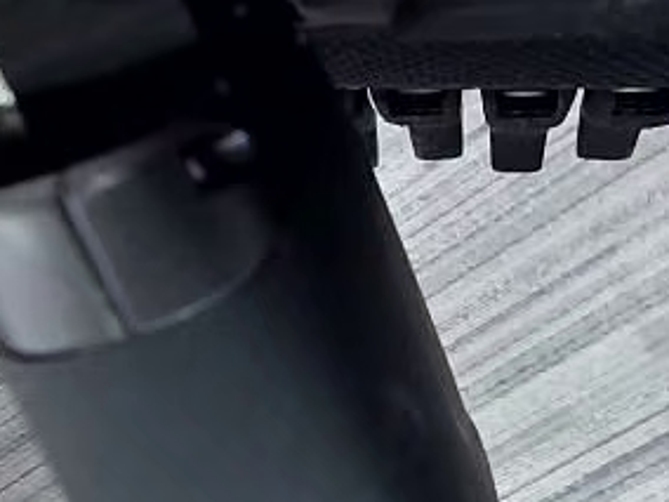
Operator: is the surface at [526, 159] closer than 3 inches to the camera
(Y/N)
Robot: N
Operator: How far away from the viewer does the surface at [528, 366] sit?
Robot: 587 millimeters
